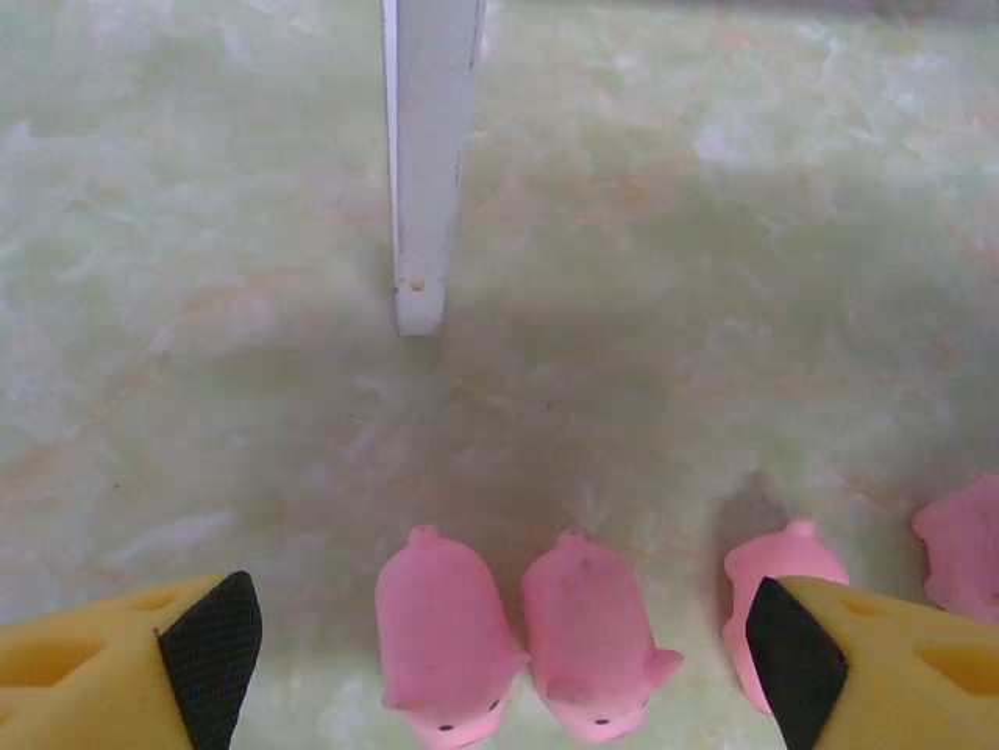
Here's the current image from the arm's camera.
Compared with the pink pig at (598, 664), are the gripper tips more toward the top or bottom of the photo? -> Top
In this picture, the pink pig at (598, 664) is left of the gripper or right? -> Right
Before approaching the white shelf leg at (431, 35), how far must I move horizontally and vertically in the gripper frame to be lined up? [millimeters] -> 11 mm left, 72 mm up
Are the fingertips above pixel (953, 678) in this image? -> Yes
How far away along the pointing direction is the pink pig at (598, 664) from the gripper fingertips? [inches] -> 0.8 in
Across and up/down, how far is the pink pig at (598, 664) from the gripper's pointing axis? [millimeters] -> 21 mm right, 53 mm down
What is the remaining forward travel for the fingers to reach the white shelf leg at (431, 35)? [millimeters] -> 26 mm
